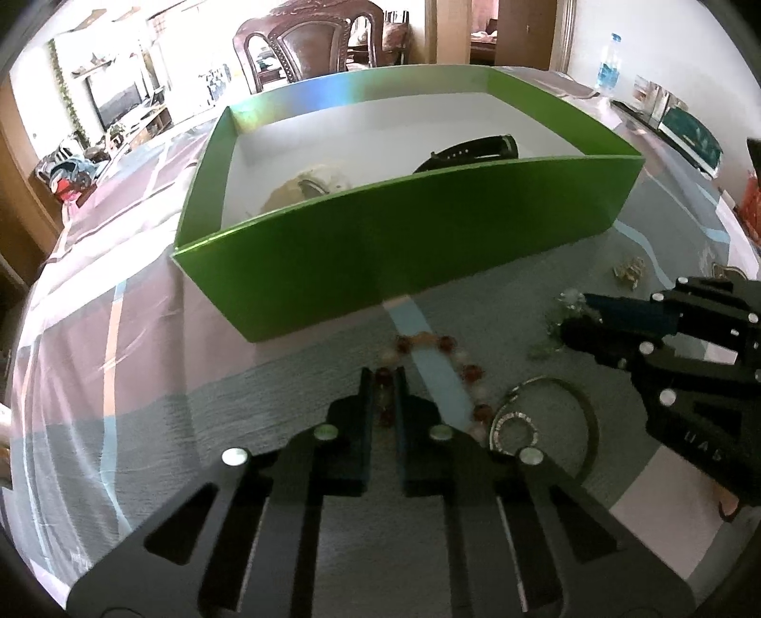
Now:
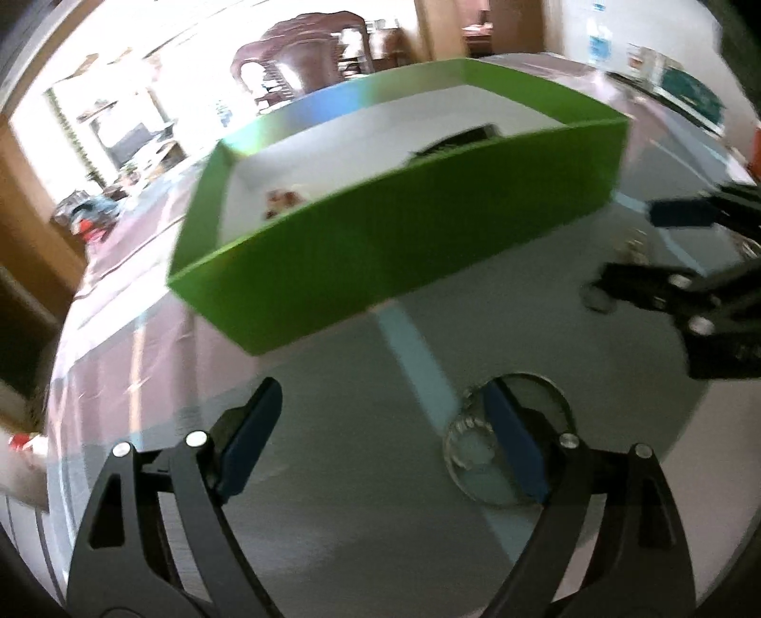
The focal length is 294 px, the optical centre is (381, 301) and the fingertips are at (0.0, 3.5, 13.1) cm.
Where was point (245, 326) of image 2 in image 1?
[247, 310]
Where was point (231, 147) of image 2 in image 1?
[239, 117]
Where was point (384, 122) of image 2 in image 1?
[396, 117]
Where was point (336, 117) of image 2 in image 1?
[347, 104]
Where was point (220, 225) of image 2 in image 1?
[225, 198]
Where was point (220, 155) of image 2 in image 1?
[228, 124]
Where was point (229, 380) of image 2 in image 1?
[224, 367]
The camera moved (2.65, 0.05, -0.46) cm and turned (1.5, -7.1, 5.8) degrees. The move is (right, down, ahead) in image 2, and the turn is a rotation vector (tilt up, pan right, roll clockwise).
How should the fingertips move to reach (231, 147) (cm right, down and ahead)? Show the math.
Same point in image 1: (239, 117)
Lens distortion: too large to triangulate
Depth by eye: about 22.8 cm
Right of the camera: about -14.5 cm
Down from the camera: about -15.0 cm
From the fingertips = (right, down, depth) - fingertips = (-14.5, -15.0, 22.8) - (0.0, 3.5, 13.1) = (-14.5, -18.5, 9.7) cm
Between the fingers? no
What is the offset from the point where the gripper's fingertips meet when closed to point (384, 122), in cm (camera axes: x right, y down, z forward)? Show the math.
Same point in image 1: (396, 117)
Lens distortion: noticeable, but triangulation still works here
With the camera's turn undone = (396, 117) rotated by (-1.5, 7.1, -5.8) degrees = (414, 123)
Shift in x = 414 - 384 = 30 px
Pixels from centre = 414 - 381 = 33 px
Depth = (focal length * move right - pixels from centre * move ahead) / shift = (294 * 2.65 - 33 * (-0.46)) / 30 = (779.1 - (-15.18)) / 30 = 794.28 / 30 = 26.5 cm
Right of the camera: about 0.4 cm
Down from the camera: about -18.7 cm
From the fingertips = (right, down, depth) - fingertips = (0.4, -18.7, 26.5) - (0.0, 3.5, 13.1) = (0.4, -22.2, 13.4) cm
Between the fingers? no
